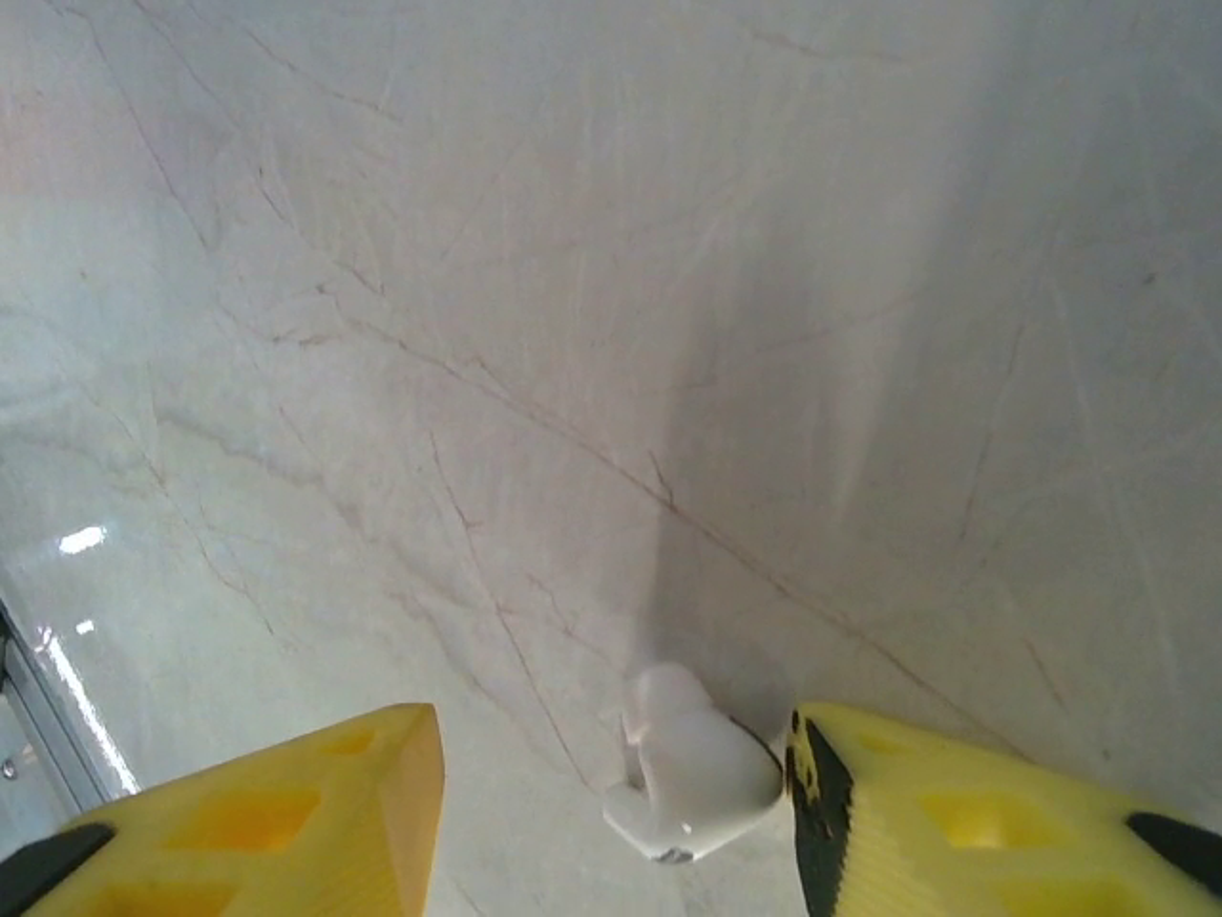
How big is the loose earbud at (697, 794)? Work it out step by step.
True span ≈ 2.2 cm
Edge pixels: (621, 721), (739, 834)
Span in the image = √((739 - 621)² + (834 - 721)²) = 163 px
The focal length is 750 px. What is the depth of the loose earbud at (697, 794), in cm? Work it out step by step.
Distance = focal length · true span / span in the image = 750 · 2.2 / 163 = 10.1 cm
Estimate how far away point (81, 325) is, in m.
0.194
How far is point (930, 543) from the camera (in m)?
0.079
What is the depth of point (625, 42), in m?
0.087
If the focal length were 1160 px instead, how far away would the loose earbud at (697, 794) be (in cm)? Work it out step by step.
Distance = focal length · true span / span in the image = 1160 · 2.2 / 163 = 15.7 cm
